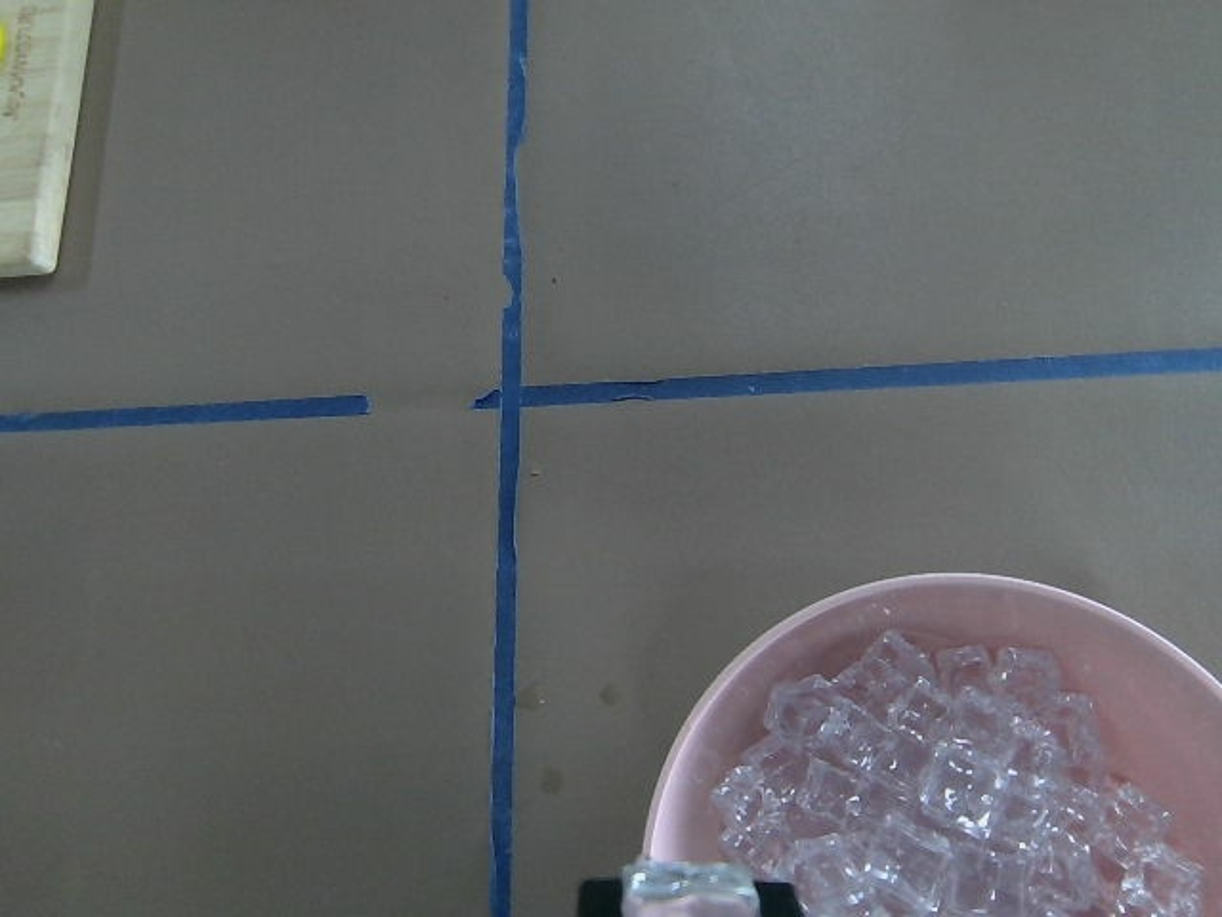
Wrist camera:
Which side edge, right or left, could the ice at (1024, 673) reach only after the longer sideways trip?
Answer:
left
Suppose a sheet of paper hides the photo's right half. Would most of the ice be hidden?
Answer:
yes
